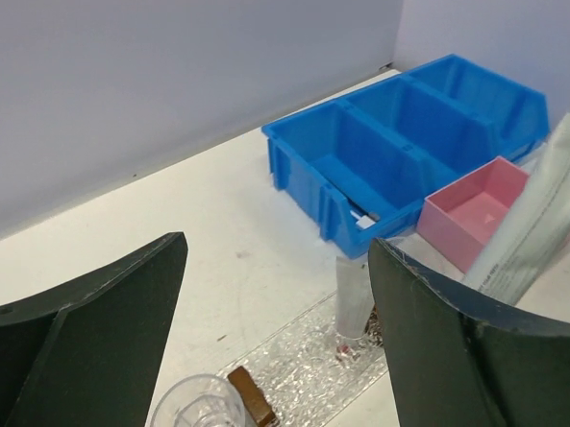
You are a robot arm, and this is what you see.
Query: whats the distance to the silvery-white toothpaste tube @ (557, 196) from the gripper fingers
Give it in centimetres. Format: JSON
Result: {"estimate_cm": 15.7}
